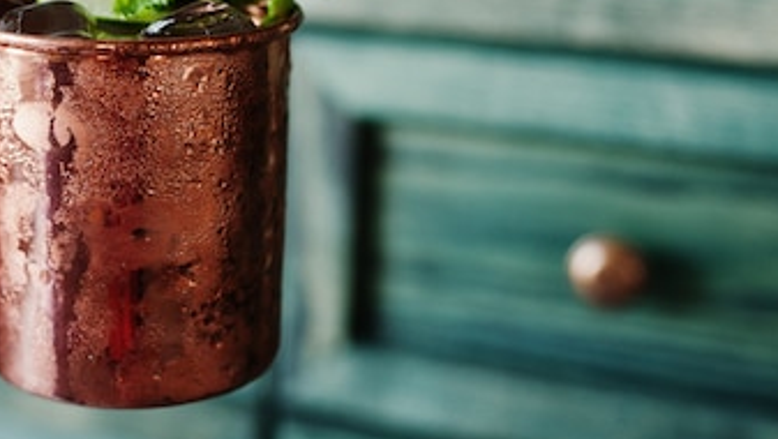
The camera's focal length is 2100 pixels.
the ice cube @ (202, 21) observed depth: 50.6 centimeters
